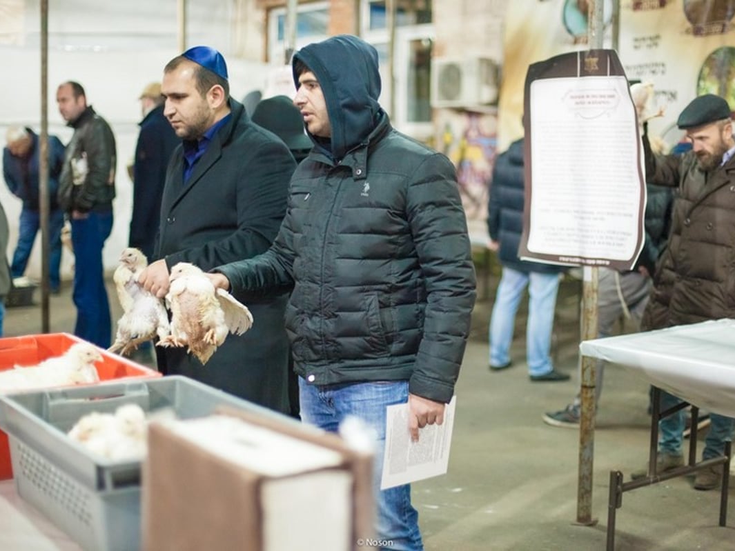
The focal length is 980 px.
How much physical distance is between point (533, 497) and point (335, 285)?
2096 millimetres

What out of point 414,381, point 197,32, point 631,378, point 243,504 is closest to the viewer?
point 243,504

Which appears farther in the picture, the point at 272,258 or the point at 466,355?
the point at 466,355

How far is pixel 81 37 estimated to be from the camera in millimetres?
8387

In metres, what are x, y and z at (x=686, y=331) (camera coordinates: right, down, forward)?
(1.18, 0.21, 3.60)

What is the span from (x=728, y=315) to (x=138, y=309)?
266 cm

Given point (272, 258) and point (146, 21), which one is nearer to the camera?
point (272, 258)

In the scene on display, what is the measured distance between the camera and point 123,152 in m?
9.18

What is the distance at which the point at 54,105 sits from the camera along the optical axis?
26.1 feet

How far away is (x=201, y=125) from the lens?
314cm

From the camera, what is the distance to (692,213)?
14.4 feet

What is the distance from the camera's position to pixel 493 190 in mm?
6646

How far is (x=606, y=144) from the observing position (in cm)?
345

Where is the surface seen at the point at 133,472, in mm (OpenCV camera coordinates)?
(-342, 289, 1431)

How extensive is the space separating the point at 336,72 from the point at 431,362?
0.78 metres

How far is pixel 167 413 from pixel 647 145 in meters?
3.23

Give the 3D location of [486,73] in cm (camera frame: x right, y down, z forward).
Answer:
(104, -177, 854)

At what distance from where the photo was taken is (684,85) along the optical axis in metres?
6.14

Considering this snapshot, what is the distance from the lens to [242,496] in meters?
1.07

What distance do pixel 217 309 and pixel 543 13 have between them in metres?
5.77

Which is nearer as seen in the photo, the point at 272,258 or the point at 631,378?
the point at 272,258

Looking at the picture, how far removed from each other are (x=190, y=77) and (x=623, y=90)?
148 cm

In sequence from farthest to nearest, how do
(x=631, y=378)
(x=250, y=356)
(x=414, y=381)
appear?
1. (x=631, y=378)
2. (x=250, y=356)
3. (x=414, y=381)
